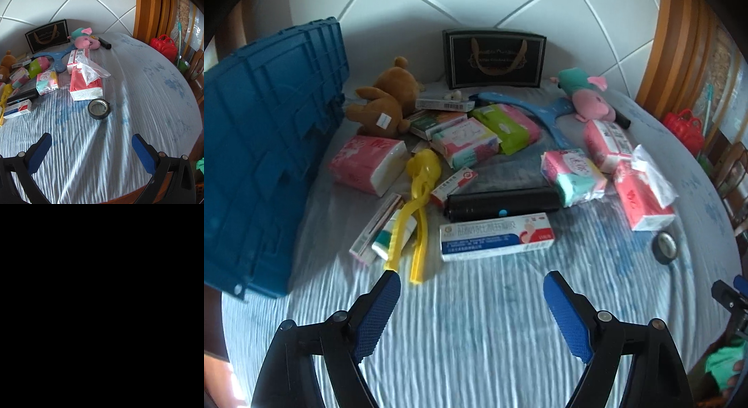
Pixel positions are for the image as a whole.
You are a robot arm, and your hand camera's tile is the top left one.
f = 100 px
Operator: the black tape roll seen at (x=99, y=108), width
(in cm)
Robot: 5.7 centimetres
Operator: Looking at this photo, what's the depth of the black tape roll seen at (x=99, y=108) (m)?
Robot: 0.265 metres
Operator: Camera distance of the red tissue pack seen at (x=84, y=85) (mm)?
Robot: 247 millimetres
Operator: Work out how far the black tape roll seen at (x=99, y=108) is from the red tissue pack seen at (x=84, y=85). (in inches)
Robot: 2.9 inches
